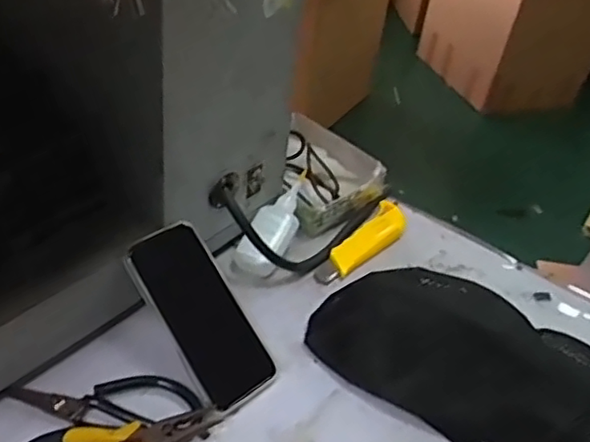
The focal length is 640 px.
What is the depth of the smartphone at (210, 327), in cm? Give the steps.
Opposite edges: (151, 234), (250, 399)
True span parallel to the image plane ≈ 16.9 cm
Span in the image = √((250 − 151)² + (399 − 234)²) = 192 px
Distance = focal length × true span / span in the image = 640 × 16.9 / 192 = 56.3 cm
